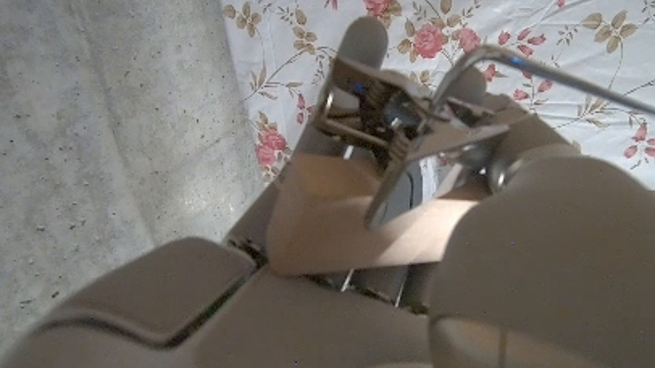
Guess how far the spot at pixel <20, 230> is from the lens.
20.8 inches
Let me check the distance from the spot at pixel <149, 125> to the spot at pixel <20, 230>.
9.8 inches
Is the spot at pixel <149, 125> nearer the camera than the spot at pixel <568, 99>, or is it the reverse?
the spot at pixel <568, 99>
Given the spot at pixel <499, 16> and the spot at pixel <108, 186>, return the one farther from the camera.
the spot at pixel <108, 186>
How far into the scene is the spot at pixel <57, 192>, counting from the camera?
22.4 inches
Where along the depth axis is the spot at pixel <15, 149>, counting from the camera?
20.3 inches
